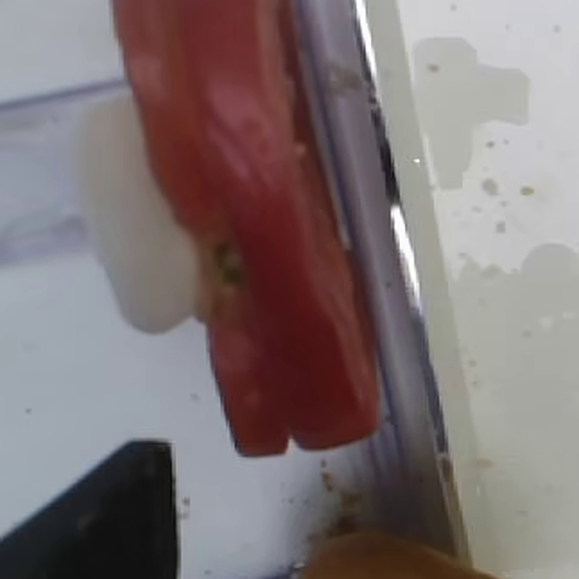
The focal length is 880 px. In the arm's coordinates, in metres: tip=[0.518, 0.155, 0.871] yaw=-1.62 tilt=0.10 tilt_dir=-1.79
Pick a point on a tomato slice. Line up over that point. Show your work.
Tomato slice: pixel (201, 6)
Spot straight below the gripper: (379, 393)
Error right in the image ≈ -0.024 m
Error up in the image ≈ 0.063 m
Image right, in the arm's axes = (cos(yaw), sin(yaw)) = (cos(-1.62), sin(-1.62)) = (-0.049, -0.999)
Image up, in the arm's axes = (-sin(yaw), cos(yaw)) = (0.999, -0.049)
Move = error right × image right + error up × image up = -0.024 × (-0.049, -0.999) + 0.063 × (0.999, -0.049) = (0.064, 0.021) m
Target = tip + move = (0.518, 0.155) + (0.064, 0.021) = (0.582, 0.176) m
Distance to move = √(0.064² + 0.021²) = 0.067 m
Already lined up (within 0.02 m)? 0.067 ≥ 0.02, so no
